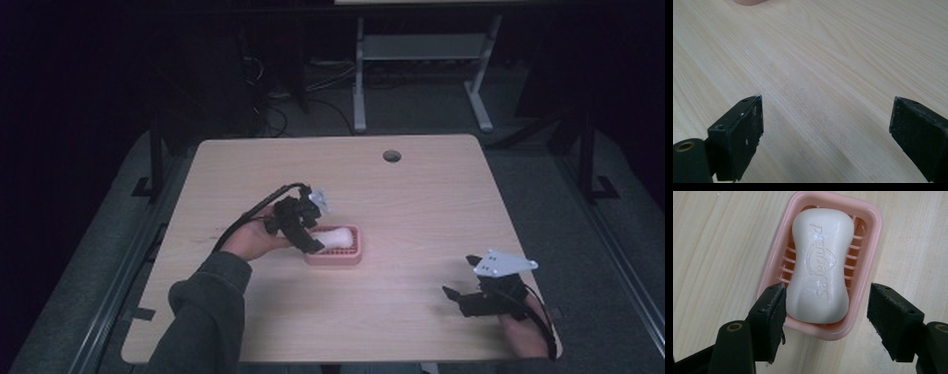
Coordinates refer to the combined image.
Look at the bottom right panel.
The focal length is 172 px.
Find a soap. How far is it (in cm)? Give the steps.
Position in the image: (821, 265)
Opposite edges: (815, 323), (824, 208)
Size in the image = sqrt((824 - 815)^2 + (323 - 208)^2) = 115 px
True size ≈ 8.9 cm
Distance from the camera = focal length * true size / size in the image = 172 * 8.9 / 115 = 13.3 cm
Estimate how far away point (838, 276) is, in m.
0.126
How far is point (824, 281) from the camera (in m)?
0.124
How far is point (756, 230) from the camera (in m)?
0.180
